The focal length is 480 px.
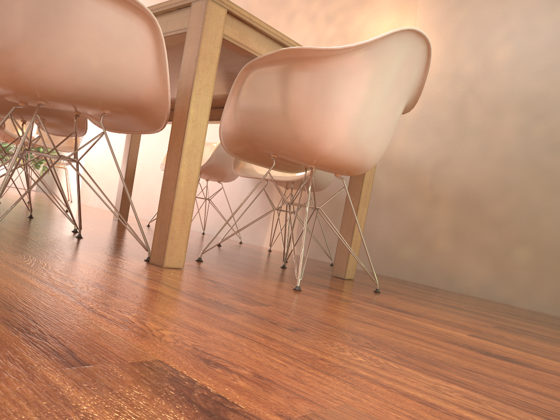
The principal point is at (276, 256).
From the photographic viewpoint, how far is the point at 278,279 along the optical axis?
66.0 inches

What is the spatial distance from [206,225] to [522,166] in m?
2.43

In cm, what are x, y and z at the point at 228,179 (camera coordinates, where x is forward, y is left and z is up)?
(340, 34, 55)

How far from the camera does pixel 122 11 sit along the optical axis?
50.5 inches

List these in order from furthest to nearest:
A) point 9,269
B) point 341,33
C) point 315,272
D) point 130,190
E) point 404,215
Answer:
point 130,190
point 341,33
point 404,215
point 315,272
point 9,269

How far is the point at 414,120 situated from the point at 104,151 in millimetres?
3645

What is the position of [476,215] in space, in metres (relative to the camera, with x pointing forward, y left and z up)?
(2.53, -1.05, 0.22)

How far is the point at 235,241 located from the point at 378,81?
7.02 ft

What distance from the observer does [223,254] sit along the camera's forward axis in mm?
2297

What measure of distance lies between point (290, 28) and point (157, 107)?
245cm

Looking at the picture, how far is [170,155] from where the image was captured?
1437 millimetres

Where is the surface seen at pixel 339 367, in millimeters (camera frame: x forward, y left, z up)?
(708, -93, -162)

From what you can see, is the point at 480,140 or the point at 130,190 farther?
the point at 130,190

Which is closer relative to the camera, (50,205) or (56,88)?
(56,88)

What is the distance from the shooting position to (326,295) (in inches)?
58.2

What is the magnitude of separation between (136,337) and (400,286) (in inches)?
70.0

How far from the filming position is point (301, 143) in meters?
1.57

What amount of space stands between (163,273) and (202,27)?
2.33 ft

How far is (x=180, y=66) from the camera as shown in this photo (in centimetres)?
210

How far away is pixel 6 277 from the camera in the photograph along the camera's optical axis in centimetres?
90

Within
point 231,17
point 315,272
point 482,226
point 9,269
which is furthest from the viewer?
point 482,226

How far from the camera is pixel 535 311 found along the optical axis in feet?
7.46

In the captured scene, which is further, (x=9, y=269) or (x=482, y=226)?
(x=482, y=226)
